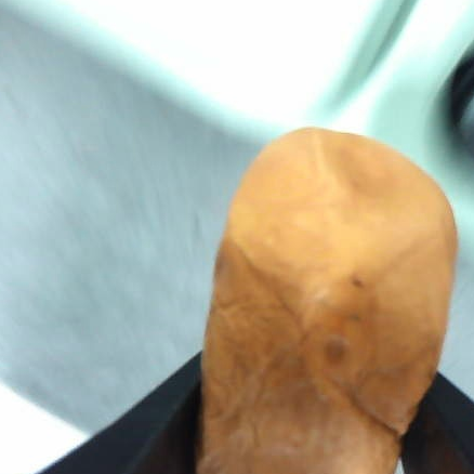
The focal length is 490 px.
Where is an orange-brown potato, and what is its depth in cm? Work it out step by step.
Position in the image: (336, 266)
Endpoints: (210, 310), (441, 343)
Size in the image = sqrt((441 - 210)**2 + (343 - 310)**2) = 233 px
True size ~ 4.5 cm
Depth = focal length * true size / size in the image = 490 * 4.5 / 233 = 9.5 cm
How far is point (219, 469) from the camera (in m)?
0.09
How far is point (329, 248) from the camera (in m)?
0.09
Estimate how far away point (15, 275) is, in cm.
28.0
